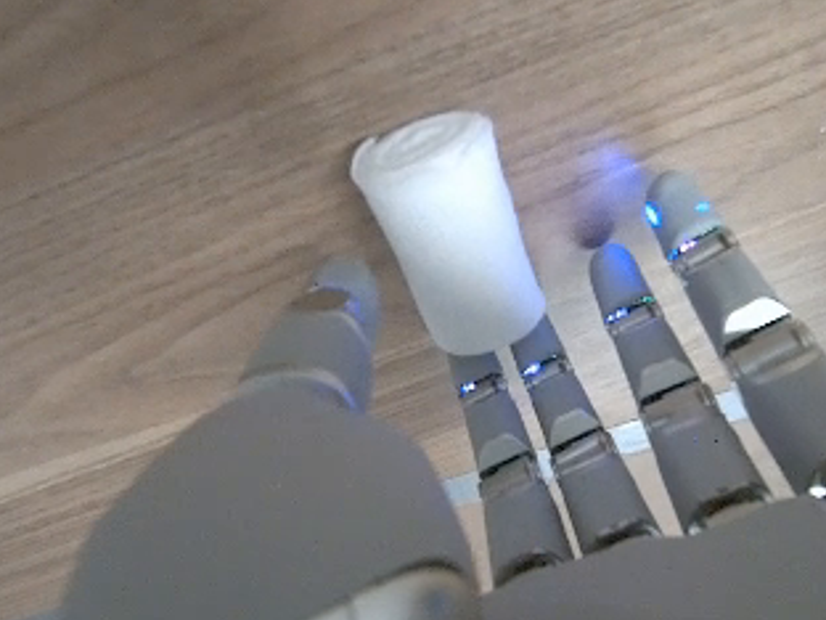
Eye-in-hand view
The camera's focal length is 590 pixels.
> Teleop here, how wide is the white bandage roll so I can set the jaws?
about 1.2 inches
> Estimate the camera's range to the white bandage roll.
about 5.1 inches
